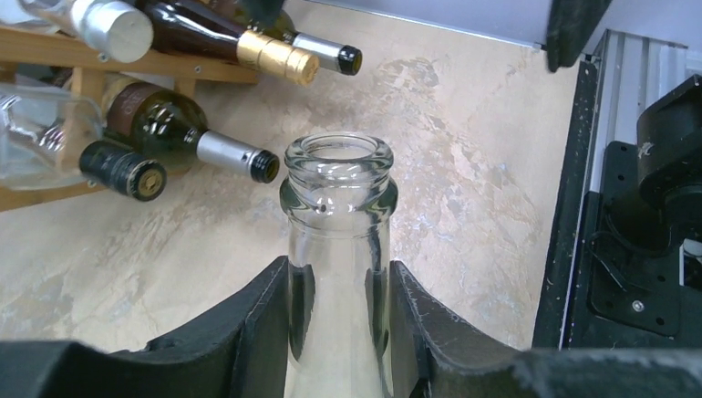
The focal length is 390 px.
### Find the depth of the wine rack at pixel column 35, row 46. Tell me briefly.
It's about 26.5 cm away.

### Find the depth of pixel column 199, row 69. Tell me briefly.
It's about 40.7 cm away.

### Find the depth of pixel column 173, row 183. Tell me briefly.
It's about 43.9 cm away.

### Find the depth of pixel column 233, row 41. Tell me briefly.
It's about 33.0 cm away.

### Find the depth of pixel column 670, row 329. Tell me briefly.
It's about 31.7 cm away.

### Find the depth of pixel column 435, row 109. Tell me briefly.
It's about 47.3 cm away.

